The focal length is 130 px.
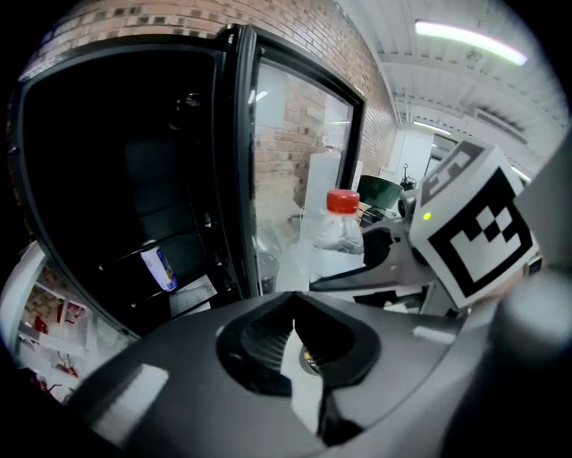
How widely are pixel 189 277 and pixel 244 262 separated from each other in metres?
0.513

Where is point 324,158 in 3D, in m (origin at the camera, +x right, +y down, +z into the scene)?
(0.099, -0.197, 0.351)

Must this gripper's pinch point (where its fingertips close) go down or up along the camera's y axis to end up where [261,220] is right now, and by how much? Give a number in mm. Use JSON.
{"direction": "up", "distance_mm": 101}

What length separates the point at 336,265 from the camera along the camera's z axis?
0.411 ft

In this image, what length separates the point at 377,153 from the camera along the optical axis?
2.283 m

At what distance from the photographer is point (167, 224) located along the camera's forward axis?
40.3cm

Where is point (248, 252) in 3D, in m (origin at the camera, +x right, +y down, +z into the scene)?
(-0.080, 0.048, 0.258)

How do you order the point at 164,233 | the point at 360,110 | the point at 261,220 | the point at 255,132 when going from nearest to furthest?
the point at 255,132, the point at 360,110, the point at 164,233, the point at 261,220

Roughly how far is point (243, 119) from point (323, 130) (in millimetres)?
230

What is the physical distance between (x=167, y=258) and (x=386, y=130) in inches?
159.66

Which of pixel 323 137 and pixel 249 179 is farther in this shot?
pixel 323 137

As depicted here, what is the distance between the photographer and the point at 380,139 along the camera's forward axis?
213.7 centimetres

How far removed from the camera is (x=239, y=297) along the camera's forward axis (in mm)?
425

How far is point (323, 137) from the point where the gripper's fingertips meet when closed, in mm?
354

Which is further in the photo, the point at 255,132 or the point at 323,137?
the point at 323,137

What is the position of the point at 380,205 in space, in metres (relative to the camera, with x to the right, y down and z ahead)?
(1.342, -0.344, 1.771)

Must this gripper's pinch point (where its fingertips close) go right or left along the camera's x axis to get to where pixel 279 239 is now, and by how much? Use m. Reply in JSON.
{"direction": "left", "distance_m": 0.077}

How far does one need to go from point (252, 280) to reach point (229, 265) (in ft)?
0.296

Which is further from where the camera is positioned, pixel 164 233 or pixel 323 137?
pixel 164 233

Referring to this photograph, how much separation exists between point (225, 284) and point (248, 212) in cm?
39.0

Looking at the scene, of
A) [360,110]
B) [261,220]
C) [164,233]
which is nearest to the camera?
[360,110]

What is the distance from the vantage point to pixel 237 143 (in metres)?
0.160

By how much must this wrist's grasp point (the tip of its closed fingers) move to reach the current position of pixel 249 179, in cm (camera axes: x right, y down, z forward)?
(-6.9, -12.9, 8.6)

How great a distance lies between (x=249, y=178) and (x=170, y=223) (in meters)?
0.445

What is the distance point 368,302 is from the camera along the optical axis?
101mm

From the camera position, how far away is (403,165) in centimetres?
327.2

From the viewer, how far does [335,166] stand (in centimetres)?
38.7
